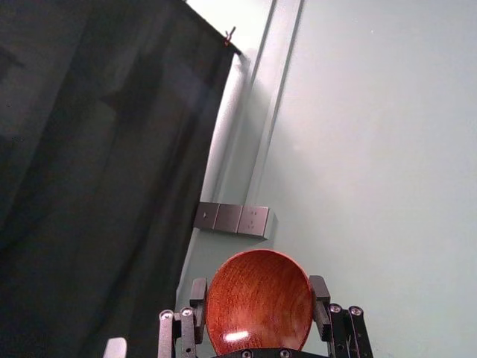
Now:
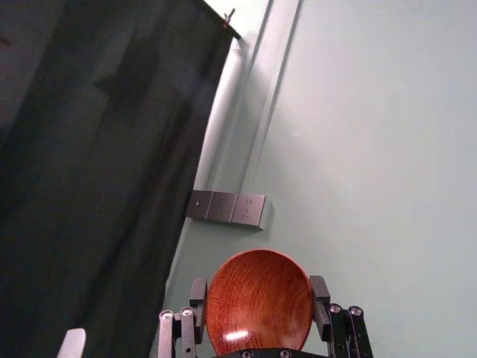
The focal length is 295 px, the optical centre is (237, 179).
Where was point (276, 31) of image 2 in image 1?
[275, 47]
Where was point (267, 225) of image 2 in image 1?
[271, 235]
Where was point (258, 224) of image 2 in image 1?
[262, 234]
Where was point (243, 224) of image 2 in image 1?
[248, 234]
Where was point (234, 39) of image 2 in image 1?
[235, 55]
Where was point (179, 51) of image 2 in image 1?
[184, 69]
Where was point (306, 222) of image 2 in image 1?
[308, 231]
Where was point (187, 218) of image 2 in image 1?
[195, 228]
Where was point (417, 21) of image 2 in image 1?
[408, 40]
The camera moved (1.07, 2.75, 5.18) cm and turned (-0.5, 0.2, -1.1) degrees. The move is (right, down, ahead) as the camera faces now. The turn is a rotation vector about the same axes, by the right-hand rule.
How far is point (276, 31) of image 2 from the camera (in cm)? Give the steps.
In image 1: (275, 47)
Lens distortion: small
Corrected for the turn = (275, 47) rotated by (0.5, -0.2, 1.1) degrees = (277, 45)
Parallax in y = 45 − 31 = 14 px
Pixels from centre = 45 − 179 = -134 px
Depth = (focal length × move down − pixels from centre × move ahead) ÷ parallax = (295 × 2.75 − (-134) × 5.18) ÷ 14 = (811.25 − (-694.12)) ÷ 14 = 1505.37 ÷ 14 = 107.5 cm
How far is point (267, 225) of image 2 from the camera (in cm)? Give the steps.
In image 1: (271, 235)
Lens distortion: small
Corrected for the turn = (271, 235) rotated by (0.5, -0.2, 1.1) degrees = (269, 233)
Parallax in y = 233 − 225 = 8 px, too small to triangulate
Depth ≈ 79.1 cm
